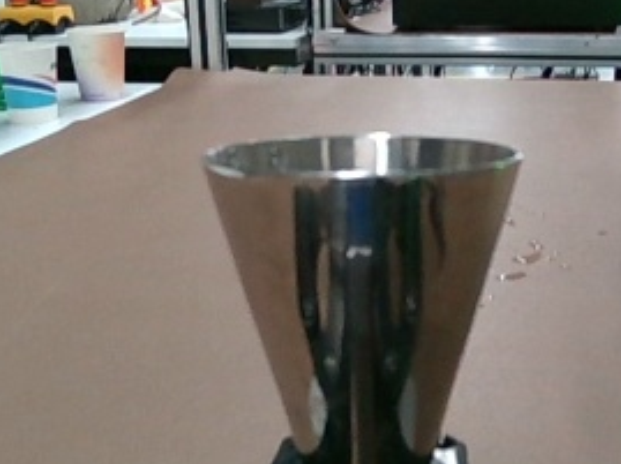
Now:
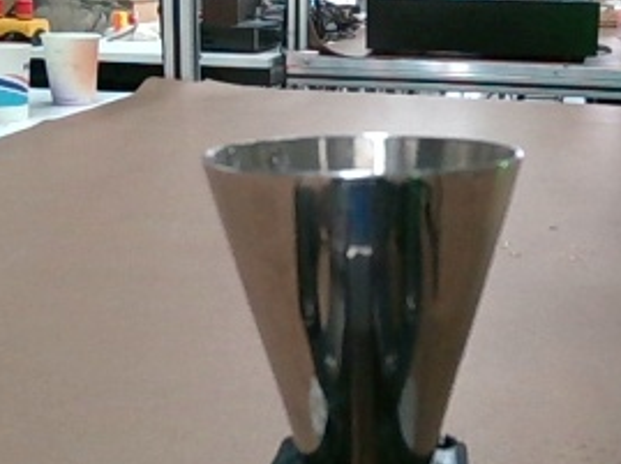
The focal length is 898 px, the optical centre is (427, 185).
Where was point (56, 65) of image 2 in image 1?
[82, 61]
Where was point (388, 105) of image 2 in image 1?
[416, 90]
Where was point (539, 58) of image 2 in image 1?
[568, 29]
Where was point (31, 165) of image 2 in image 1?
[63, 174]
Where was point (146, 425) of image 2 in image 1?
out of view
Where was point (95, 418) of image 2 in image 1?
out of view
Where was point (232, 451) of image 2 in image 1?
out of view
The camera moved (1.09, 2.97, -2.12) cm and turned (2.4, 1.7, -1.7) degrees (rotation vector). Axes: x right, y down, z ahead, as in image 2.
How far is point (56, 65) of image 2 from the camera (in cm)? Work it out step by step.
Match in image 1: (82, 61)
Lens distortion: small
Corrected for the turn = (82, 61) rotated by (-2.4, -1.7, 1.7) degrees = (56, 87)
Disparity in y = 87 - 65 = 22 px
Pixels from centre = 87 - 185 = -98 px
Depth = (focal length * move down - pixels from centre * move ahead) / disparity = (898 * 2.97 - (-98) * (-2.12)) / 22 = (2667.06 - 207.76) / 22 = 2459.3 / 22 = 111.8 cm
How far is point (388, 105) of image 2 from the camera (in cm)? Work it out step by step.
Match in image 1: (416, 90)
Lens distortion: small
Corrected for the turn = (416, 90) rotated by (-2.4, -1.7, 1.7) degrees = (392, 127)
Disparity in y = 127 - 105 = 22 px
Pixels from centre = 127 - 185 = -58 px
Depth = (focal length * move down - pixels from centre * move ahead) / disparity = (898 * 2.97 - (-58) * (-2.12)) / 22 = (2667.06 - 122.96) / 22 = 2544.1 / 22 = 115.6 cm
